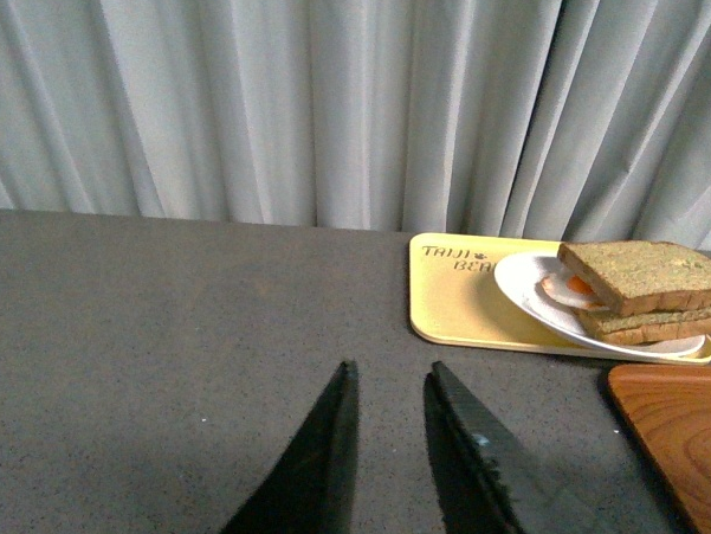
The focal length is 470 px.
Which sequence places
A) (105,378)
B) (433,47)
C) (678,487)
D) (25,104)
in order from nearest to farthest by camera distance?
(678,487)
(105,378)
(433,47)
(25,104)

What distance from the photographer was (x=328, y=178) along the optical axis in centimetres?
64.8

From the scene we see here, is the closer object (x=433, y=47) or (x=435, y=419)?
(x=435, y=419)

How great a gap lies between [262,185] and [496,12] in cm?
36.1

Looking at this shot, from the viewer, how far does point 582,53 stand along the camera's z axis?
541 millimetres

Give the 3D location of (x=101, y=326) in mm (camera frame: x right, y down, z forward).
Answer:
(-272, 63, 495)

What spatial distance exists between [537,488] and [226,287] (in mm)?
538

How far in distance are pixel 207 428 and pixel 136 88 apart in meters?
0.442

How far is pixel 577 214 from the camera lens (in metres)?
0.671

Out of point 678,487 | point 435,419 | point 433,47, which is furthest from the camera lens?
point 433,47

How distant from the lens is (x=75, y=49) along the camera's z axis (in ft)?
1.969

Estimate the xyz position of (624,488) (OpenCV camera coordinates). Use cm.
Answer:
(19.8, 16.3, 34.6)

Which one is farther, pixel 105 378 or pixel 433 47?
pixel 433 47

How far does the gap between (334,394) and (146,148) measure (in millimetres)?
634

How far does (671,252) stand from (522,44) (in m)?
0.281

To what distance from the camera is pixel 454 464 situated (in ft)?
0.266

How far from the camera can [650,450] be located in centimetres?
36.5

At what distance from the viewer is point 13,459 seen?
35.0 cm

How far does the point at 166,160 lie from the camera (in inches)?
25.63

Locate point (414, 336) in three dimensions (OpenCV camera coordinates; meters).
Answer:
(0.061, 0.073, 0.492)

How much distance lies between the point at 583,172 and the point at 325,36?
369mm

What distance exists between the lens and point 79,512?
1.038ft

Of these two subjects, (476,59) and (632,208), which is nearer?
(476,59)
